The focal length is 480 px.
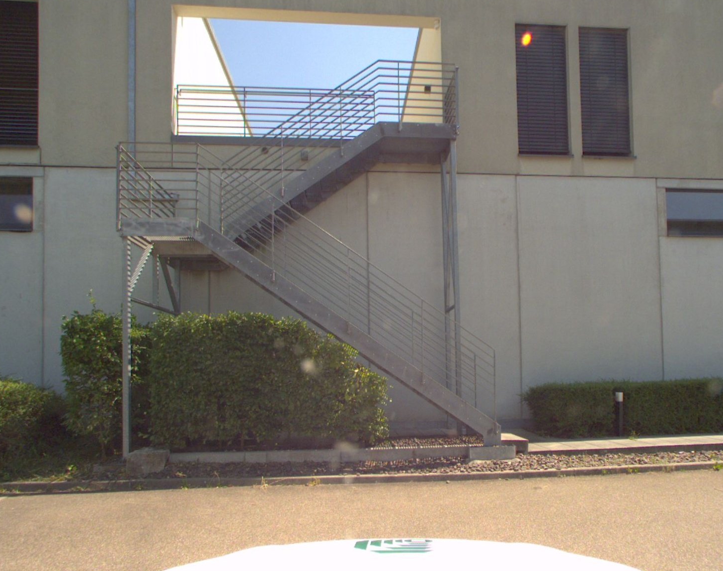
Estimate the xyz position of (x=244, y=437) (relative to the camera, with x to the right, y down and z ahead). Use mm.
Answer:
(-1766, 2280, 7176)

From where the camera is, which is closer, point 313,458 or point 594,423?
point 313,458

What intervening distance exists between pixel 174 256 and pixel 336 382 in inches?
135

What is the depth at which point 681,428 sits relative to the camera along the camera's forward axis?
7660mm

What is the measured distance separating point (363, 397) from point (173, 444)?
2.64 meters

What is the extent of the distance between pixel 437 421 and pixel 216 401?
4.03 meters

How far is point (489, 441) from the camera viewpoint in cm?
645

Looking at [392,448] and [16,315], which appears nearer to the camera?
[392,448]

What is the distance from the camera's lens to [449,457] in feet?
20.7

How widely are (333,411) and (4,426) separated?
4154 millimetres

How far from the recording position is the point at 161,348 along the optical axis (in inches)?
258

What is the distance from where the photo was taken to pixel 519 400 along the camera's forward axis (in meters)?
8.81

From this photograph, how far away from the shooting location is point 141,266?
7249mm

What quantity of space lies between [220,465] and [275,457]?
0.71 m

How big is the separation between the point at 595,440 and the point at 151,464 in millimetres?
6425

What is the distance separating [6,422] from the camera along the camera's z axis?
20.6 ft

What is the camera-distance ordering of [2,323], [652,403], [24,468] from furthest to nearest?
[2,323], [652,403], [24,468]

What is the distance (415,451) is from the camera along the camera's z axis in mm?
6449

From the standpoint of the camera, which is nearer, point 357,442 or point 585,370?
point 357,442

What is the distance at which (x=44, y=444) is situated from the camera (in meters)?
6.70

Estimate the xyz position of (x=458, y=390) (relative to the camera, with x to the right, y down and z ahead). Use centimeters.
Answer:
(163, 172, 778)

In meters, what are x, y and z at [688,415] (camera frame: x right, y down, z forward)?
(5.56, 2.15, 7.64)

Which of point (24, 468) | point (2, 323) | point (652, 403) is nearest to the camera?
point (24, 468)
